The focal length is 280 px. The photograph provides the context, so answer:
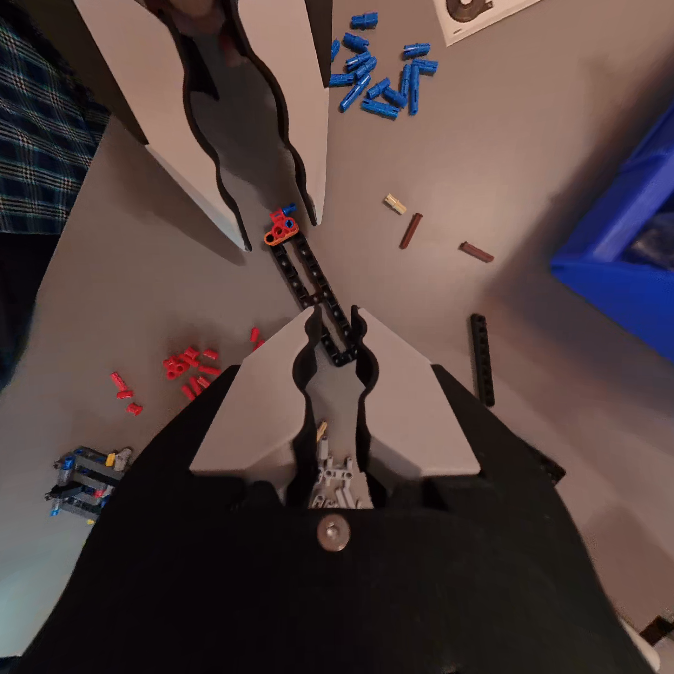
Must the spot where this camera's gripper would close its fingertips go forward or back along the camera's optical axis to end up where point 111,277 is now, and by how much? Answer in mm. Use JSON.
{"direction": "forward", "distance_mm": 52}

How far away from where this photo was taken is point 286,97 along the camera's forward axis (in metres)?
0.120

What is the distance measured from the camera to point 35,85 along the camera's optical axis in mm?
185

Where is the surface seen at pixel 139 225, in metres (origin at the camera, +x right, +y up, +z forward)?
(-0.138, 0.078, 0.198)

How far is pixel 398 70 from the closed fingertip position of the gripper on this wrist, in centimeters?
16.0

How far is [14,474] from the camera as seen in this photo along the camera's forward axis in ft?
0.771

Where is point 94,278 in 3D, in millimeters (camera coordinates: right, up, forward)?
(-176, 42, 205)

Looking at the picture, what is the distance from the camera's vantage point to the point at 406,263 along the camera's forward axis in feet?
0.658

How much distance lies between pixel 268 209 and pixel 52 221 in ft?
0.494

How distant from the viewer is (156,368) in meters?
0.217

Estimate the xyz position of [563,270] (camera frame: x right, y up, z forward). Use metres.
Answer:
(0.145, 0.043, 0.181)

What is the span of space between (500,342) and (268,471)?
0.201 m

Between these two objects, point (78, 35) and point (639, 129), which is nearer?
point (78, 35)

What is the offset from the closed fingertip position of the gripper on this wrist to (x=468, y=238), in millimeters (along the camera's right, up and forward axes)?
(91, 54, 44)

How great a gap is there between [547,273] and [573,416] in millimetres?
114

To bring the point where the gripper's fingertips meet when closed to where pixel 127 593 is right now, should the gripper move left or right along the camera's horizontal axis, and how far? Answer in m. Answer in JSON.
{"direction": "left", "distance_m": 0.032}

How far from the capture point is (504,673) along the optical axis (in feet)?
0.119

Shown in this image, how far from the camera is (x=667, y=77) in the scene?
17.6 centimetres

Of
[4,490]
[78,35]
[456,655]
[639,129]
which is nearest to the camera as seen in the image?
[456,655]

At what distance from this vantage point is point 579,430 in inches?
8.72

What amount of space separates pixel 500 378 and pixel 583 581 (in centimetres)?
18.7

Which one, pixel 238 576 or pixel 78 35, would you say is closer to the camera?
pixel 238 576

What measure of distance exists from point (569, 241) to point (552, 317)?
0.060 metres

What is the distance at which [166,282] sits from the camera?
0.205 m

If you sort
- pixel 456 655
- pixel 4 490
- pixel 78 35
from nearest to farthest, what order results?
1. pixel 456 655
2. pixel 78 35
3. pixel 4 490

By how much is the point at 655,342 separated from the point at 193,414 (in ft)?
0.921

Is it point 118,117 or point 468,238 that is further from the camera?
point 468,238
